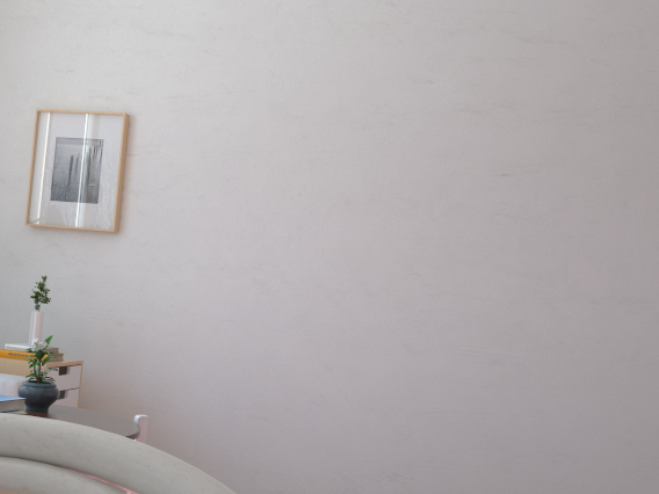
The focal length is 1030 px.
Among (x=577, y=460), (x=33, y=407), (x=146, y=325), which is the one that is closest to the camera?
(x=33, y=407)

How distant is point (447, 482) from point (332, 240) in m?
1.07

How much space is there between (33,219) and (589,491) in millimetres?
2575

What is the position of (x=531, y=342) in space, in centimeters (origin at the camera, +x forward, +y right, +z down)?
(412, 79, 37)

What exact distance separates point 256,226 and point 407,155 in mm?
693

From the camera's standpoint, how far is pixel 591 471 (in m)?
4.05

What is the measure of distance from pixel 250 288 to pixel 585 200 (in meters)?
1.39

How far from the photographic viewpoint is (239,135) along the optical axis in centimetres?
439

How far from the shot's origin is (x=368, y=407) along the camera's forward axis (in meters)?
4.21

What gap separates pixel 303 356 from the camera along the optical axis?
4275mm

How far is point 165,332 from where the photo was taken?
4.39 m

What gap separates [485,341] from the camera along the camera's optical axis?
4.15 metres

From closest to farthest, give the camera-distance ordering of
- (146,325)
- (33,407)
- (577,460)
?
(33,407), (577,460), (146,325)

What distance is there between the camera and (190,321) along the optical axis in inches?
172

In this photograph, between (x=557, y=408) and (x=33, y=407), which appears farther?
(x=557, y=408)

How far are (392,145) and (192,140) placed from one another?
867 mm

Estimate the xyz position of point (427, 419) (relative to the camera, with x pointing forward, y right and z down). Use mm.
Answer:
(4168, 388, 689)

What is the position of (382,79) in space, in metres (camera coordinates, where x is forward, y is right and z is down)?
(4.29, 0.22, -0.69)

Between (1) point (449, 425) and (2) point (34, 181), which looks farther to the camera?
(2) point (34, 181)

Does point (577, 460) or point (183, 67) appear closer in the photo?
point (577, 460)

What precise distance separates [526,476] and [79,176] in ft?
7.36

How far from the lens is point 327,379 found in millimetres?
4250

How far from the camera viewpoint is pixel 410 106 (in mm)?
4261
